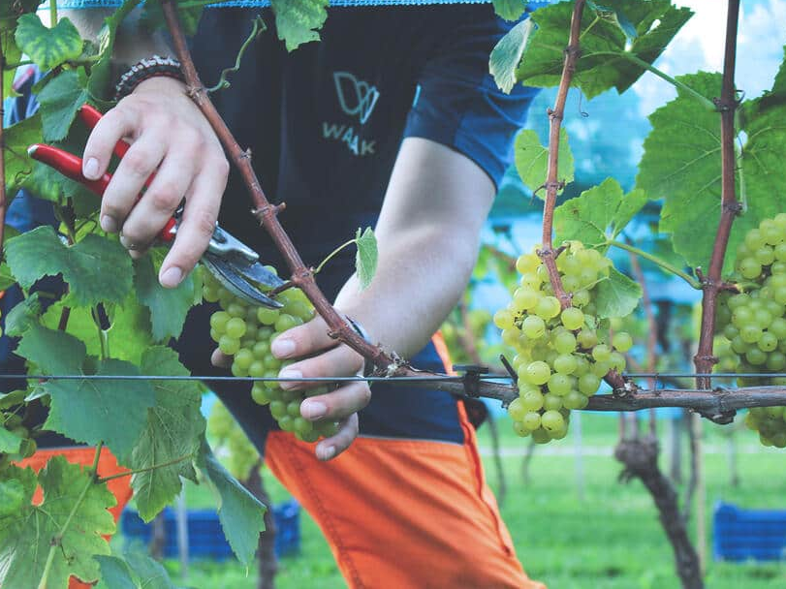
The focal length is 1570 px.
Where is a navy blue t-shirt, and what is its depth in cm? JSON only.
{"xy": [350, 152], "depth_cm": 166.0}
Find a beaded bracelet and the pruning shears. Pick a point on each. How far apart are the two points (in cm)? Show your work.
Beaded bracelet: pixel (147, 73), depth ≈ 110.7 cm
Pruning shears: pixel (219, 248), depth ≈ 106.6 cm
Difference across the image ≈ 13.6 cm
Depth difference = 110.7 − 106.6 = 4.1 cm
Total distance = √(difference across the image² + depth difference²) = √(13.6² + 4.1²) = 14.2 cm
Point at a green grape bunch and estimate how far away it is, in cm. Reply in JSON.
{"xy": [773, 325], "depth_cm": 106.6}
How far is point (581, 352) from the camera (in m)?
1.039
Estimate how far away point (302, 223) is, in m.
1.679
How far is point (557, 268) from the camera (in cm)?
105.7
